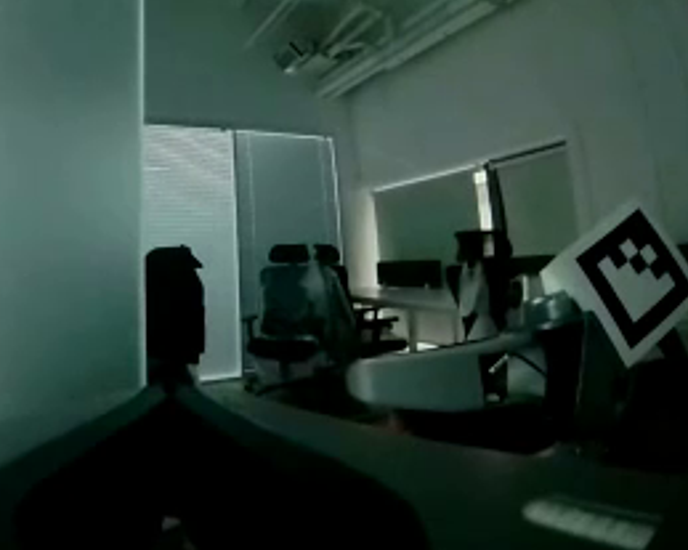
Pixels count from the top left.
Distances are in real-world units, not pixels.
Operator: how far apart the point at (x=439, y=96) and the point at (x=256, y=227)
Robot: Just about 2.02 m.
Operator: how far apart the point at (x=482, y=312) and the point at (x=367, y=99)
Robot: Just about 2.69 m.
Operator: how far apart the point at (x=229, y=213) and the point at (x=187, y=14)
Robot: Just about 1.94 m.
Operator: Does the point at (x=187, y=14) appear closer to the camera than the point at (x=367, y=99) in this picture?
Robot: yep
